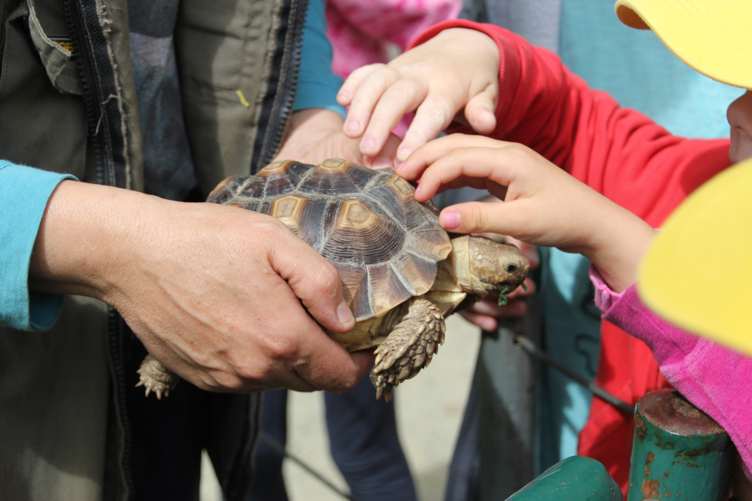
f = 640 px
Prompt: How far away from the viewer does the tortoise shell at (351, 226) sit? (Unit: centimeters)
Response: 39.1

